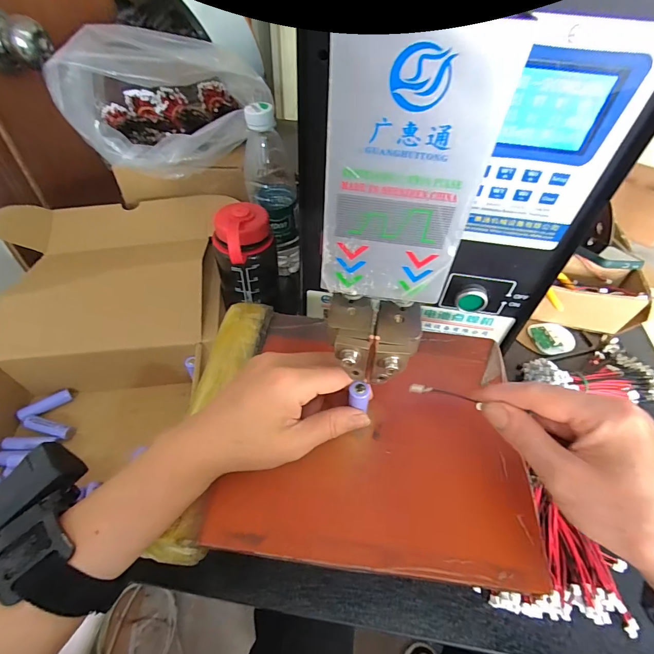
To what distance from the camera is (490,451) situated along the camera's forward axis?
0.280 m

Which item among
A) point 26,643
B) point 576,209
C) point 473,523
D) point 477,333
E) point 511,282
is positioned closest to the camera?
point 26,643

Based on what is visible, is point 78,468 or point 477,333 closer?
point 78,468

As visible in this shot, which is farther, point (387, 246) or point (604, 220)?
point (604, 220)

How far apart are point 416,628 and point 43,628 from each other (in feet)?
0.862

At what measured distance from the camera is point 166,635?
0.906 meters

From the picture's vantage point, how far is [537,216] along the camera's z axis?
302 millimetres

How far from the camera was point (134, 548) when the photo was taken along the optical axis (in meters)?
0.220

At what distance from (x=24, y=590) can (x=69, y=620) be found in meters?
0.032

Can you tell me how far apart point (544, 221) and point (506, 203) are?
38 mm

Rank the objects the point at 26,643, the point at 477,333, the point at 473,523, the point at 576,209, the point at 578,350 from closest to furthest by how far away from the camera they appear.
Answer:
1. the point at 26,643
2. the point at 473,523
3. the point at 576,209
4. the point at 477,333
5. the point at 578,350

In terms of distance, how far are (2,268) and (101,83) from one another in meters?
0.324

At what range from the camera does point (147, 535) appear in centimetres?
22.1

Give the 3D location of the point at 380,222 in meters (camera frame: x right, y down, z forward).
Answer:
(0.026, -0.050, 0.182)

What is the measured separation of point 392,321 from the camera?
23.2cm

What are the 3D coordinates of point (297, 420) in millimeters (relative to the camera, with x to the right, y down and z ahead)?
(-20, 63, 253)

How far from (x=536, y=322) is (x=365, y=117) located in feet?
1.635

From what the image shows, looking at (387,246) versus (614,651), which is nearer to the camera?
(387,246)

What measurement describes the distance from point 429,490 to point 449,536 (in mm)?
29

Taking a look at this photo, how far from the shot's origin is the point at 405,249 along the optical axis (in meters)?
0.192

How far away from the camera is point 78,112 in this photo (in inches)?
16.51

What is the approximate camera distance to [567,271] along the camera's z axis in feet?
1.763

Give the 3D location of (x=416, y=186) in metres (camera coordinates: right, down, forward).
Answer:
(0.040, -0.062, 0.166)
